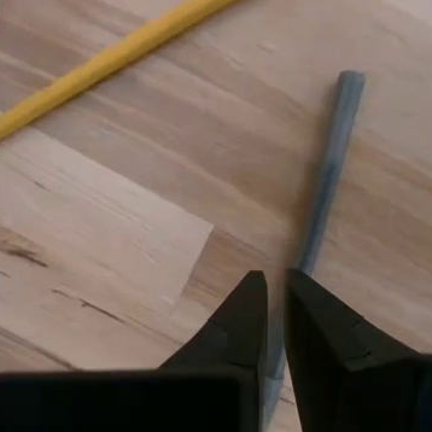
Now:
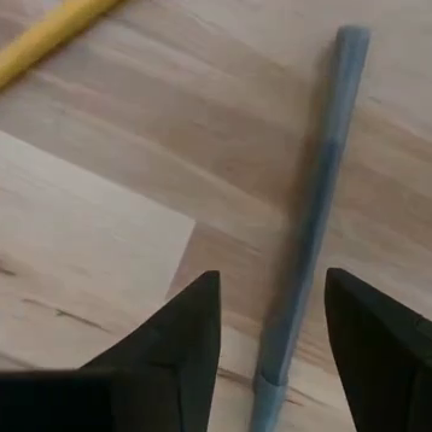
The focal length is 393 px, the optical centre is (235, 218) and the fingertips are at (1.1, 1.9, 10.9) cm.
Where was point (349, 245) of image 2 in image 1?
[342, 254]
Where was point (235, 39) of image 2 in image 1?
[256, 76]
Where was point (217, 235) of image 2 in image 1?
[231, 240]
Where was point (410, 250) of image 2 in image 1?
[396, 262]
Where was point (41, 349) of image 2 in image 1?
[64, 338]
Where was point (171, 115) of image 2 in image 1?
[199, 134]
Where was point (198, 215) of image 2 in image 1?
[216, 221]
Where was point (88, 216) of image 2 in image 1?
[119, 217]
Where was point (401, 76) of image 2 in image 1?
[390, 113]
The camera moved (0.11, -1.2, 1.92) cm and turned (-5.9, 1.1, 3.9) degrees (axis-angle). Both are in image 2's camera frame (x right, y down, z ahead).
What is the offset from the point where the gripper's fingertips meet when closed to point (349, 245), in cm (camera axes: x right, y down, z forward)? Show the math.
In image 1: (342, 254)
Lens distortion: small
With the camera's turn undone = (342, 254) rotated by (5.9, -1.1, -3.9) degrees = (334, 206)
Shift in y = 206 - 245 = -39 px
Pixels from centre = 206 - 218 = -12 px
Depth = (focal length × move down - pixels from centre × move ahead) / shift = (393 × (-1.2) - (-12) × 1.92) / (-39) = (-471.6 - (-23.04)) / (-39) = -448.56 / (-39) = 11.5 cm
Right of the camera = (x - centre x) × depth / focal length = (349 - 235) × 11.5 / 393 = 3.3 cm
Down from the camera = (y - centre y) × depth / focal length = (245 - 218) × 11.5 / 393 = 0.8 cm
From the fingertips = (right, down, depth) - fingertips = (3.3, 0.8, 11.5) - (1.1, 1.9, 10.9) = (2.2, -1.1, 0.6) cm
If I closed now, would that point be between the fingertips? maybe
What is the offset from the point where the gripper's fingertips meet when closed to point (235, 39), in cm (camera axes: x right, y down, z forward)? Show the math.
In image 1: (256, 76)
Lens distortion: small, but the parallax is too slight for a reliable depth
Depth by eye ≈ 10.3 cm
Right of the camera = (x - centre x) × depth / focal length = (235 - 235) × 10.3 / 393 = 0.0 cm
Down from the camera = (y - centre y) × depth / focal length = (39 - 218) × 10.3 / 393 = -4.7 cm
From the fingertips = (right, down, depth) - fingertips = (0.0, -4.7, 10.3) - (1.1, 1.9, 10.9) = (-1.1, -6.6, -0.6) cm
If I closed now, would that point be between the fingertips? no
